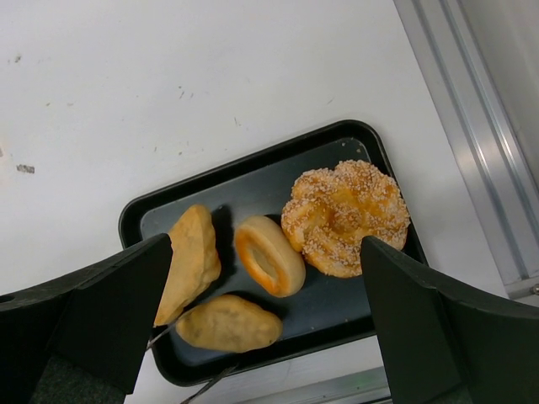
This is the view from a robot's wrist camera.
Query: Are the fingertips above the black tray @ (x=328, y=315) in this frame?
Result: Yes
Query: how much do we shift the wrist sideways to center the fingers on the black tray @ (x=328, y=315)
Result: Right by 6.7 cm
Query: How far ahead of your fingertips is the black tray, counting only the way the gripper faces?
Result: 6.6 cm
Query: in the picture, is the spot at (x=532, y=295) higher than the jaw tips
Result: No
